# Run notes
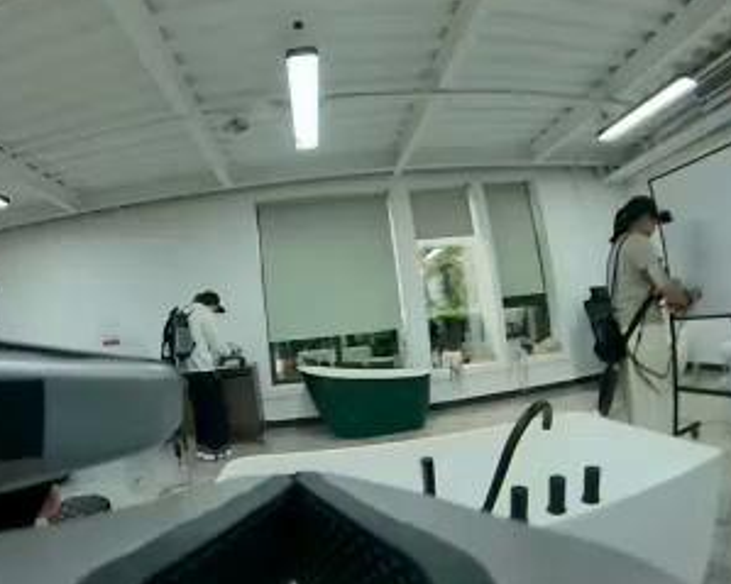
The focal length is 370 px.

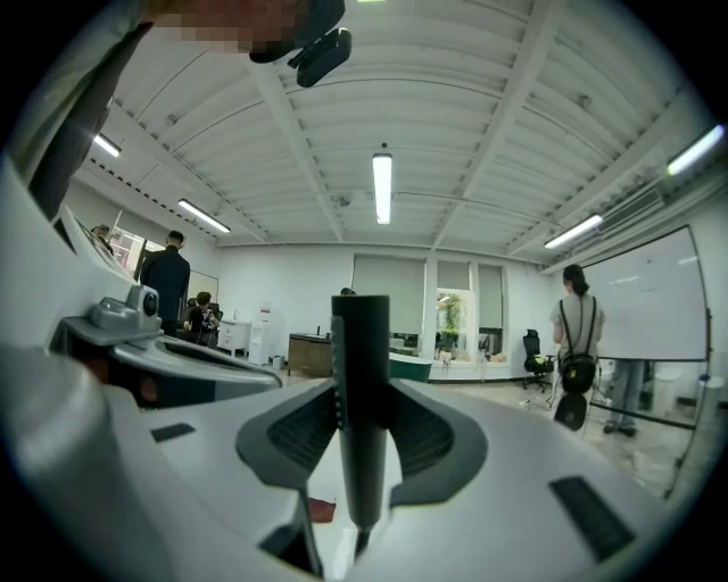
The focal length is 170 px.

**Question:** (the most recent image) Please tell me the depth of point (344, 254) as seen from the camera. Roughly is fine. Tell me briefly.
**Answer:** I'd estimate 3.6 metres.

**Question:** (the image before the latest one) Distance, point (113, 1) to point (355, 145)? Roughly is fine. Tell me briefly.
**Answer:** My estimate is 2.7 metres.

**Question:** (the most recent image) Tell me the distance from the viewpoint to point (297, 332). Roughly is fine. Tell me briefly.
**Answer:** 3.4 metres.

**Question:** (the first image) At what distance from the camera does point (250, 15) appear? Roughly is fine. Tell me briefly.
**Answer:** The depth is 1.8 metres.

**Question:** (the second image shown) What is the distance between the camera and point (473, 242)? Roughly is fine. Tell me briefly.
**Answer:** Roughly 3.2 metres from the viewpoint.

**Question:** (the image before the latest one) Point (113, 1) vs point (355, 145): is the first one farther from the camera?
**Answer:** no

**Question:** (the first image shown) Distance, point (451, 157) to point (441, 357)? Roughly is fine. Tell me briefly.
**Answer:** 2.3 metres

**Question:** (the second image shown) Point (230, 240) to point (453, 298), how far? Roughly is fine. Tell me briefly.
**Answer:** Best guess: 5.7 metres.

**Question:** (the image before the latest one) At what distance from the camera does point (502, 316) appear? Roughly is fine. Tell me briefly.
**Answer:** It's roughly 4.3 metres from the lens.

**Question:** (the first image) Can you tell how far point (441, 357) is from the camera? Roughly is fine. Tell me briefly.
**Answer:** Its depth is about 4.2 metres.

